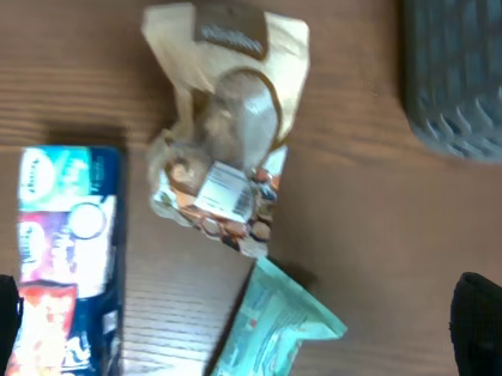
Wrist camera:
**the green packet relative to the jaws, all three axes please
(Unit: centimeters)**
You'd move 6.1 centimetres right, 16.7 centimetres down and 14.4 centimetres forward.

